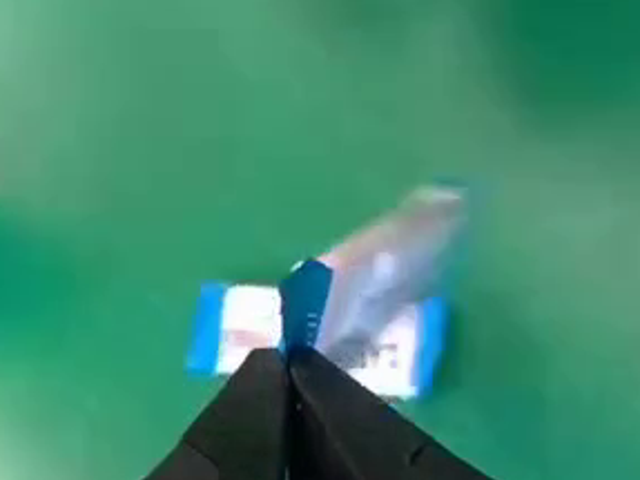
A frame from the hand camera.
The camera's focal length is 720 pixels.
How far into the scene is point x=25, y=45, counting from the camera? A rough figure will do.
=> 0.35 meters
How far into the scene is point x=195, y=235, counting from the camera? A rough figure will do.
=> 0.28 meters
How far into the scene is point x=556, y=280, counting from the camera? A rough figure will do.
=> 0.22 meters
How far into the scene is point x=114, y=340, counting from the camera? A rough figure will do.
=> 0.28 meters
